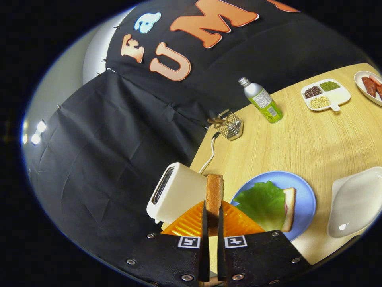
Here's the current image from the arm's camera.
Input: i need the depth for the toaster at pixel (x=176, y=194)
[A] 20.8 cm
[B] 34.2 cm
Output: B
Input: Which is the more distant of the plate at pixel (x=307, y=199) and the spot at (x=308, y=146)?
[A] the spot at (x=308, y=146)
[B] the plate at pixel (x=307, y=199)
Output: A
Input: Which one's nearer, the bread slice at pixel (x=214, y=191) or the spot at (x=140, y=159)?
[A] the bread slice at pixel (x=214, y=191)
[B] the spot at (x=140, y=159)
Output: A
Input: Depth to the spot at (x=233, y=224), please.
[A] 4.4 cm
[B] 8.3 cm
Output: B
